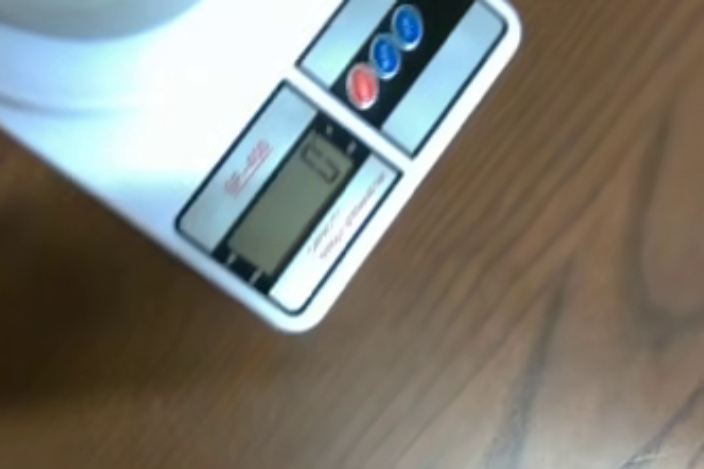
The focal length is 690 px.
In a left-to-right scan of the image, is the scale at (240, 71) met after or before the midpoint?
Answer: before
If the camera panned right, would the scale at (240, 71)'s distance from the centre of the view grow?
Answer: yes
